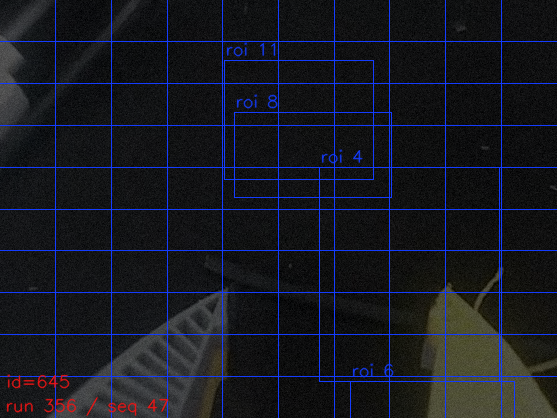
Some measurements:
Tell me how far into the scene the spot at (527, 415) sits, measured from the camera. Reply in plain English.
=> Measured from the camera, the spot at (527, 415) is 8.4 cm away.
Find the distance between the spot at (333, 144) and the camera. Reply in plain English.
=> The estimated depth of the spot at (333, 144) from the camera is 17.7 cm.
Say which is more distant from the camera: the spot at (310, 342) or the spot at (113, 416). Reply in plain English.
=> Between the spot at (310, 342) and the spot at (113, 416), the one lying at greater depth is the spot at (310, 342).
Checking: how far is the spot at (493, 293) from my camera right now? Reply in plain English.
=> Relative to the camera, the spot at (493, 293) sits at a depth of 17.2 cm.
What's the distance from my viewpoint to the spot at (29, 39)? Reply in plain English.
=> From the viewpoint of this photo, the spot at (29, 39) is 17.4 cm away.
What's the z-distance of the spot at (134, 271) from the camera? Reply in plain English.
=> The spot at (134, 271) is at a depth of 16.0 cm.
